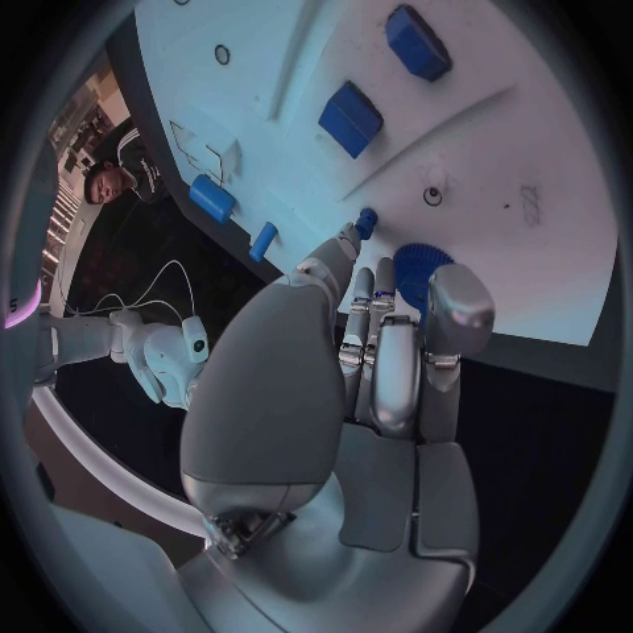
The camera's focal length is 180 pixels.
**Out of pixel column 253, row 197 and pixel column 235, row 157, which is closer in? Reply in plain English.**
Should be pixel column 235, row 157.

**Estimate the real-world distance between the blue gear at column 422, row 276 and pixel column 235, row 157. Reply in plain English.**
It's about 7.2 inches.

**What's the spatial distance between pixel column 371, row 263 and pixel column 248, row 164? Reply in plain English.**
Looks like 5.6 inches.

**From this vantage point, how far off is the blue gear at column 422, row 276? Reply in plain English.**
Close to 4.6 inches.

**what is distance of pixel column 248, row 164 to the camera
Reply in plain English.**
Pixel column 248, row 164 sits about 5.5 inches away.

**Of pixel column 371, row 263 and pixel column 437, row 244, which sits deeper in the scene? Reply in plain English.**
I'd go with pixel column 371, row 263.

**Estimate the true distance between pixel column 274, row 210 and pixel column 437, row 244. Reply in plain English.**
The distance is about 6.3 inches.

